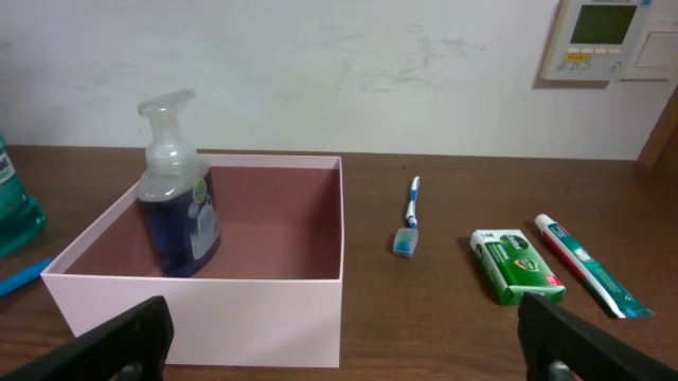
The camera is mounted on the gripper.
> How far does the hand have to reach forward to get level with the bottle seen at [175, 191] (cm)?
Estimated 19.7 cm.
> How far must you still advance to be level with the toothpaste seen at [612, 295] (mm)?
About 176 mm along the axis.
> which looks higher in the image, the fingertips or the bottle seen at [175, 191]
The bottle seen at [175, 191] is higher in the image.
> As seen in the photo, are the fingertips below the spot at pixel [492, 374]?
No.
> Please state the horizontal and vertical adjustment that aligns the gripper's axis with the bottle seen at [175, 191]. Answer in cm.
Aligning the claw with the bottle seen at [175, 191] in the tool frame takes 14.1 cm to the left and 5.4 cm down.
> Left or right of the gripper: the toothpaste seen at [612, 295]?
Should be right.
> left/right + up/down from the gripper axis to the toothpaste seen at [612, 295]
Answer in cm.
You'd move 25.6 cm to the right and 15.0 cm down.
